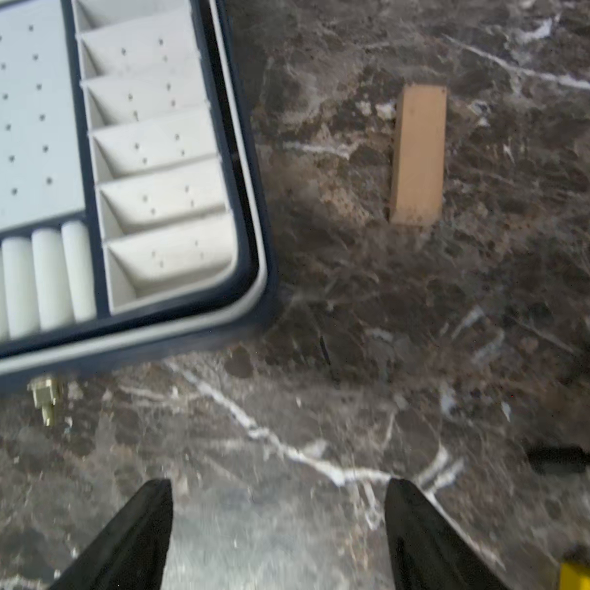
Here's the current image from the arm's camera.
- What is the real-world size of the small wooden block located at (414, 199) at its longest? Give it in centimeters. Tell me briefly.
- About 7.6cm, I think.
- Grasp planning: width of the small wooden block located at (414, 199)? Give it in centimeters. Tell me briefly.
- I'd put it at 2.7cm.
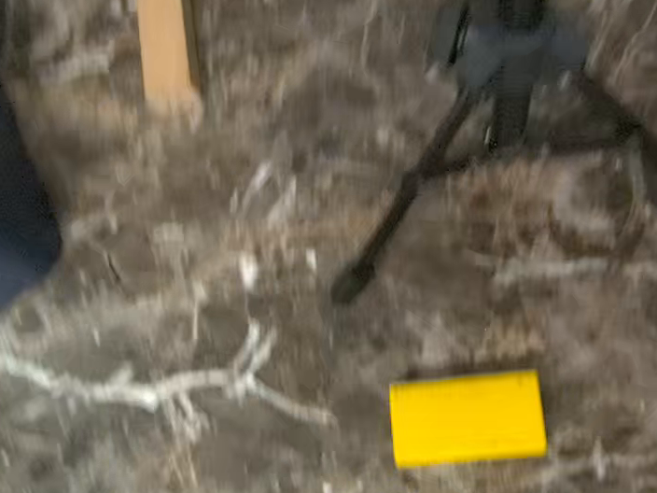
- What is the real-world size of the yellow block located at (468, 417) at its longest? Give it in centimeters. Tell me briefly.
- About 5.8cm, I think.
